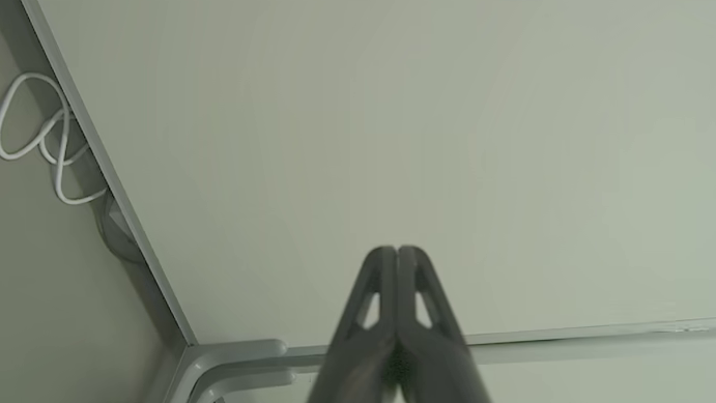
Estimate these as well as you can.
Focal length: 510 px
The camera is separated from the spot at [711, 240] by 28.6 inches.
Between the spot at [114, 165] and the spot at [259, 53], the nearer to the camera turns out to be the spot at [259, 53].
The distance separating the spot at [711, 240] and the spot at [428, 147] is roughly 18.5 inches.
